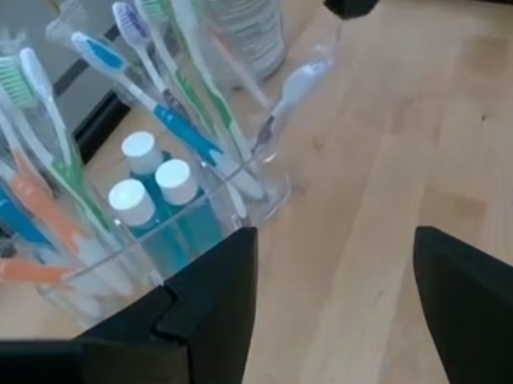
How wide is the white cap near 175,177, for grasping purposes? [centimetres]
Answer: 2.1
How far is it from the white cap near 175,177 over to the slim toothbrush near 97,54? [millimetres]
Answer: 85
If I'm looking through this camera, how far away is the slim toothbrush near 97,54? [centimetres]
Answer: 26.9
